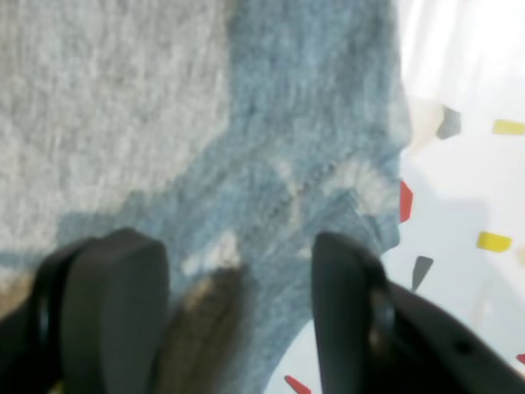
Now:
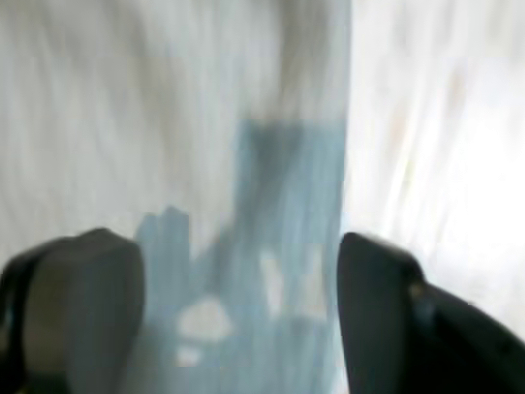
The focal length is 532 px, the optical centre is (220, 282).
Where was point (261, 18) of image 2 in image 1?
out of view
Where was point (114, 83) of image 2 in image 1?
out of view
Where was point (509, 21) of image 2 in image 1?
out of view
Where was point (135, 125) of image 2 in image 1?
out of view
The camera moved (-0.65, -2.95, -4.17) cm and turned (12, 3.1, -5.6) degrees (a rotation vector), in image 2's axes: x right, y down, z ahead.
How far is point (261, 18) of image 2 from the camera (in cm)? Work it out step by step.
Match in image 1: out of view, so can't triangulate
Depth by eye ~ 17.9 cm
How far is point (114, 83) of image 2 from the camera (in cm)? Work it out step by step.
Match in image 1: out of view, so can't triangulate
Depth by eye ~ 17.5 cm
